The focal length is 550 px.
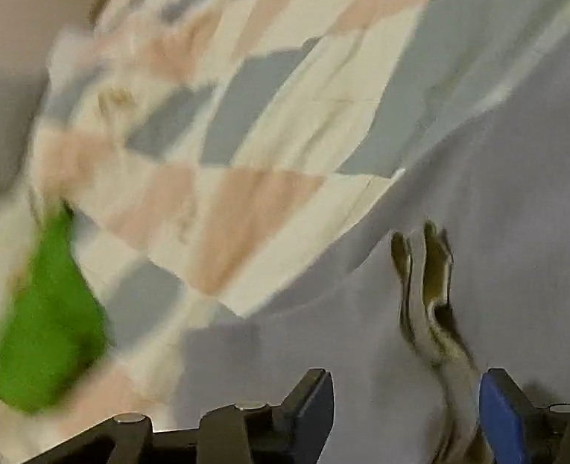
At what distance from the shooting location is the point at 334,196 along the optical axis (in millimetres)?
358

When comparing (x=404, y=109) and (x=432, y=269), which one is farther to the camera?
(x=404, y=109)

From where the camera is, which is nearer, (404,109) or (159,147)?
(404,109)

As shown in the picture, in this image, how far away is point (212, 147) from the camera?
565 millimetres

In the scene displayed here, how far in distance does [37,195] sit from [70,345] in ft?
1.257

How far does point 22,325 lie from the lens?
0.804 meters

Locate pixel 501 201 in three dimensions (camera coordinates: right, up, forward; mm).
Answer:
(67, 10, 164)

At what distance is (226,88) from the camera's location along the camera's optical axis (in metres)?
0.593

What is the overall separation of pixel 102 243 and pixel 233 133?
321 mm

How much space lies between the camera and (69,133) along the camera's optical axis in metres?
0.862

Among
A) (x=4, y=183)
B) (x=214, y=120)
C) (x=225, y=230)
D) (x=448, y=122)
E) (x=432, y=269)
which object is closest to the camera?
(x=432, y=269)

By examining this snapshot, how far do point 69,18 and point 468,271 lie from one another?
1.904 meters

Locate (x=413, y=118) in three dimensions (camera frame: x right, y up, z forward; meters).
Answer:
(0.072, 0.065, 0.307)

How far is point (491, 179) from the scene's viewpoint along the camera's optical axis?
170mm

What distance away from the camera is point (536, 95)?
6.31 inches

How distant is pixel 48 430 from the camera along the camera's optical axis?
60.8 centimetres

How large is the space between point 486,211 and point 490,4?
0.160 m
